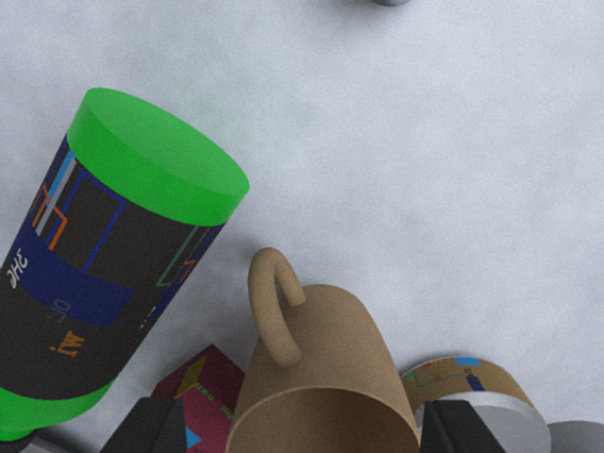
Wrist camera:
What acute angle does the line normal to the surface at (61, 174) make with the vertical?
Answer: 36°
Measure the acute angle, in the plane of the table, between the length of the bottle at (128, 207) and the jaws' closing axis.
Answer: 54°
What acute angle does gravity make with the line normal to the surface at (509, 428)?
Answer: 0°
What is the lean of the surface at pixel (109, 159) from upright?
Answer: 76°
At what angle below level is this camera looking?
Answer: 70°
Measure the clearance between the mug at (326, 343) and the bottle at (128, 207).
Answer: 0.7in
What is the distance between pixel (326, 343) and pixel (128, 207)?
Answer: 3.4in
